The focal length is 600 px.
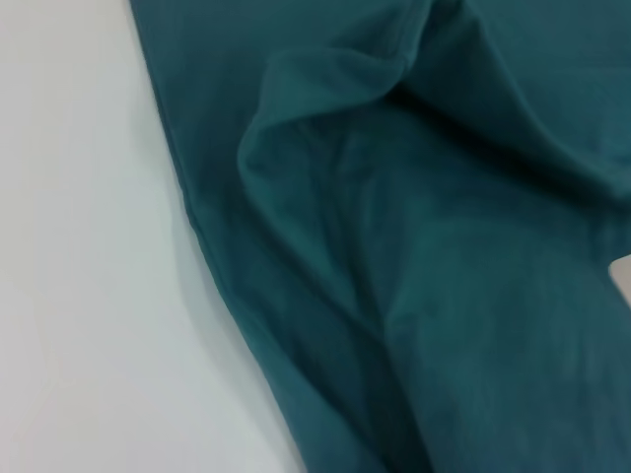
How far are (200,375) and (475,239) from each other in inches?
5.02

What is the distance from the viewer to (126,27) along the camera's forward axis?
27.4 centimetres

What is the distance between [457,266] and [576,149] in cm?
10.2

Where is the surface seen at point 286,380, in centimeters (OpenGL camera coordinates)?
(-0.8, -5.0, -21.4)

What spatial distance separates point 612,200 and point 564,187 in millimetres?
23

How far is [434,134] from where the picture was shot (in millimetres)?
278

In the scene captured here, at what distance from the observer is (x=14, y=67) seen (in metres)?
0.252

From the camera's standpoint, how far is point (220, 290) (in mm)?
225

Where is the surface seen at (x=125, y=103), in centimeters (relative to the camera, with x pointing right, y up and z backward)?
(-7.7, 5.7, -25.5)

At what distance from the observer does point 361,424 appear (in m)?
0.214

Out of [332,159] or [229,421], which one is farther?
[332,159]

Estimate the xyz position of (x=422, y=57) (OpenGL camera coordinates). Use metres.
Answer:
(0.044, 0.071, -0.235)

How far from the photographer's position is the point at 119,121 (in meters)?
0.251

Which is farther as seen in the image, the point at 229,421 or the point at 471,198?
the point at 471,198

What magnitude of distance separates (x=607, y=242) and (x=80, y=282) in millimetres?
226

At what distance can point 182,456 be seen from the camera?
19.6cm

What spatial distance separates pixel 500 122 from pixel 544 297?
2.90 inches

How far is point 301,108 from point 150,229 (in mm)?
74

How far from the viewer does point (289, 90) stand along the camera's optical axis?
0.218 m

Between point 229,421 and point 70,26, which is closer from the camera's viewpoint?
point 229,421

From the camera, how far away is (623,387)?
233mm
